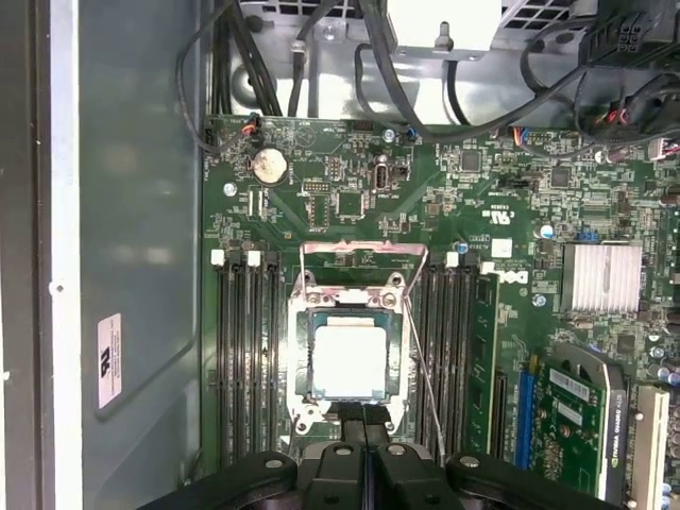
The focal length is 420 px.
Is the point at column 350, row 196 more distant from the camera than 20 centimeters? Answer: yes
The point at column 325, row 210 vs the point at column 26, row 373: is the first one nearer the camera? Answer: no
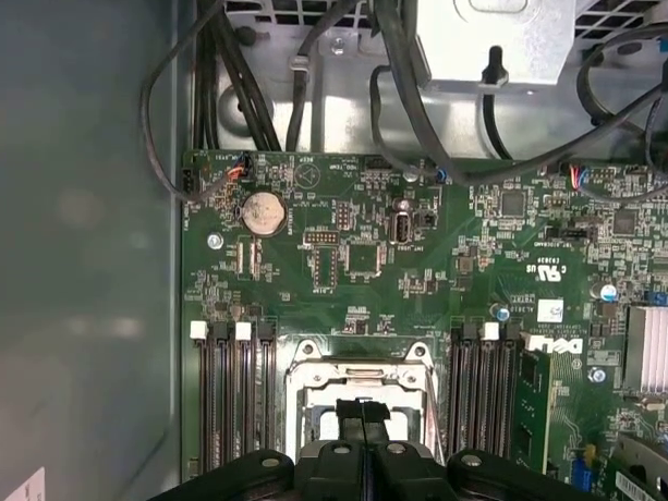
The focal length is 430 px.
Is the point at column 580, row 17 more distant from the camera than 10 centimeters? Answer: yes
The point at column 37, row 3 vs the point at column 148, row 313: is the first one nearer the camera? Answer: yes
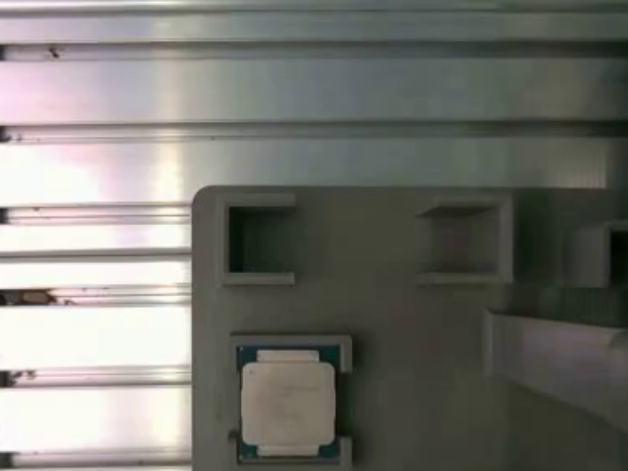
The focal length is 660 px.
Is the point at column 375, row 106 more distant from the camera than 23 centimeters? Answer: yes
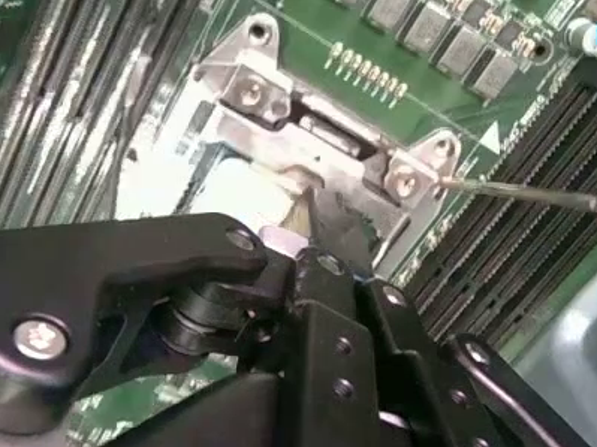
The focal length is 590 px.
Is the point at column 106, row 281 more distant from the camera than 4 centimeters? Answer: yes
